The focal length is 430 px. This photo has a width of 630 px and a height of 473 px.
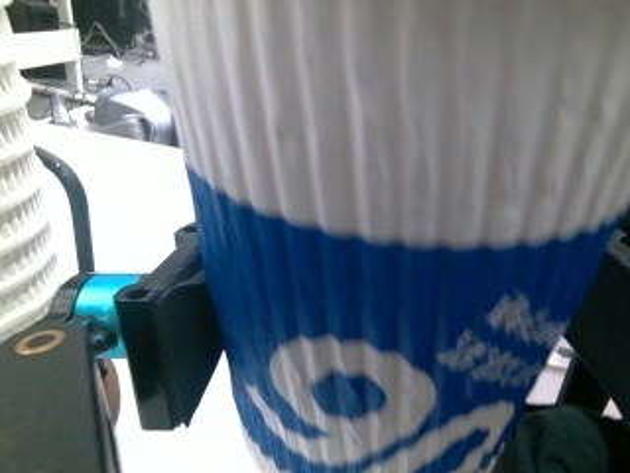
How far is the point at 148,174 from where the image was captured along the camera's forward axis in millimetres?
477

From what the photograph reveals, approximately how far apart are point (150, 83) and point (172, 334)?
317.4cm

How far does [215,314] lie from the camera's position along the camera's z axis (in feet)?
0.265

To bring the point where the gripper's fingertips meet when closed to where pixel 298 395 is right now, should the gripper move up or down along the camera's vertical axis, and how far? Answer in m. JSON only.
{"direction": "down", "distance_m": 0.018}

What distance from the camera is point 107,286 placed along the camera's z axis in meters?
0.084

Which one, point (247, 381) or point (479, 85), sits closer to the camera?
point (479, 85)

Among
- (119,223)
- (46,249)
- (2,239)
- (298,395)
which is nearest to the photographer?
(298,395)

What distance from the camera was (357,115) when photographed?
1.75 inches

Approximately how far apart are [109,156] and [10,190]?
0.384 m

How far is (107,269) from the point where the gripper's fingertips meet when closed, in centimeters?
28.0

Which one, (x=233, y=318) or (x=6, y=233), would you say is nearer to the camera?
(x=233, y=318)

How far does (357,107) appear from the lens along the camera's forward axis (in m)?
0.044

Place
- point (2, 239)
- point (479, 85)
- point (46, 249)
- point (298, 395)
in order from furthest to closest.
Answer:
1. point (46, 249)
2. point (2, 239)
3. point (298, 395)
4. point (479, 85)

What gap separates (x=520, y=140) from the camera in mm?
44

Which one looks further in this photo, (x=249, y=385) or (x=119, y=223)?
(x=119, y=223)

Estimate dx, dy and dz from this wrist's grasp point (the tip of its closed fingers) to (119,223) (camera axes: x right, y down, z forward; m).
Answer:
(-0.188, -0.018, 0.274)

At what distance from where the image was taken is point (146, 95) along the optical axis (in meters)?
2.000

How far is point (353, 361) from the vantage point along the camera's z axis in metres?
0.061

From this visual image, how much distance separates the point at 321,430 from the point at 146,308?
3.4 centimetres

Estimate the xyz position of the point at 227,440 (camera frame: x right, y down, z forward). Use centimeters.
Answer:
(-4.5, 10.6, 22.6)

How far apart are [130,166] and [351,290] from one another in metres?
0.485

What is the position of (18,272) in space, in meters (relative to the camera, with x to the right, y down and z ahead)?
(-0.104, 0.013, 0.161)

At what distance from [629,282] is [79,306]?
0.318ft

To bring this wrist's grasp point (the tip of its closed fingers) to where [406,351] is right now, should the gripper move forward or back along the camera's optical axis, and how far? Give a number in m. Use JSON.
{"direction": "back", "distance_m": 0.054}

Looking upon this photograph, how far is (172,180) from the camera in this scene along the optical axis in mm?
472

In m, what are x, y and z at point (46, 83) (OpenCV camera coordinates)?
(-1.399, -0.800, 2.364)

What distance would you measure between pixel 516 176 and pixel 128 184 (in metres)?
0.457
